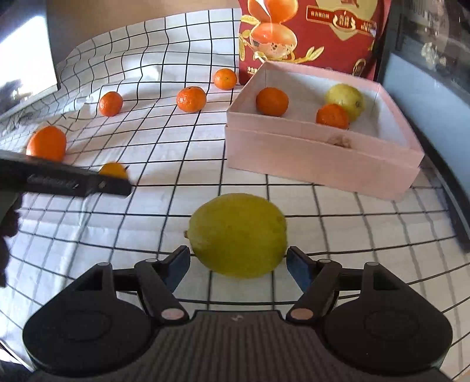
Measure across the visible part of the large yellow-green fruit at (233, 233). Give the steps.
Physical size ~ 5.9 cm
Edges: (189, 222), (286, 247)
Apparent size = sqrt((286 - 189)**2 + (247 - 222)**2) = 100 px
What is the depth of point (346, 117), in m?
0.247
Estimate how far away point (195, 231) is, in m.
0.124
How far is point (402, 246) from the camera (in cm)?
16.7
